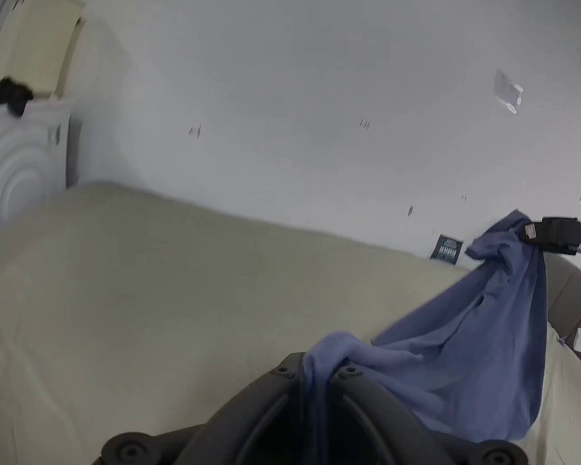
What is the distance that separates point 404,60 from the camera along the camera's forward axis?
0.803 meters

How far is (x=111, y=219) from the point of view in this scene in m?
0.640

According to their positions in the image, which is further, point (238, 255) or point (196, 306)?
point (238, 255)

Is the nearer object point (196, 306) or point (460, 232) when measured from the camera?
point (196, 306)

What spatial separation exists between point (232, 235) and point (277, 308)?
0.354 metres

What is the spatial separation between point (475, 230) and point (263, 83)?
1.252 meters

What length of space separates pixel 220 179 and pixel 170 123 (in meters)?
0.322

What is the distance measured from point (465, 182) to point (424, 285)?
0.620 meters

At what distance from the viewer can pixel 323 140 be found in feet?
3.080

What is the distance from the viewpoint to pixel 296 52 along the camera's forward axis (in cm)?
80.5

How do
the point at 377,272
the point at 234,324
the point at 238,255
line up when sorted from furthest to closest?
1. the point at 377,272
2. the point at 238,255
3. the point at 234,324

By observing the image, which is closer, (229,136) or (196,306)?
(196,306)

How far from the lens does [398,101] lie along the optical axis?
2.865ft

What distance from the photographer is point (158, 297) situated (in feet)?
1.400

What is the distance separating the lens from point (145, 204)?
0.821 metres

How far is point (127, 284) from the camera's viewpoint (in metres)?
0.430

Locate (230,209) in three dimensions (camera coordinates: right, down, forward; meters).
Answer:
(-0.251, -0.099, 1.028)

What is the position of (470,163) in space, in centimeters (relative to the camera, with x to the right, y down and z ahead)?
(84.8, -35.4, 96.1)

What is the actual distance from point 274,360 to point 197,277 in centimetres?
25.9

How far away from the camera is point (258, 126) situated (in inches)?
36.05

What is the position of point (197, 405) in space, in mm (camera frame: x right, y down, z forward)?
(-129, 221, 261)

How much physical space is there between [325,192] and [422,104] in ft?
1.871

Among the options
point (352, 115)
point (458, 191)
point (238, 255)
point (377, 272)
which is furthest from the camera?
point (458, 191)
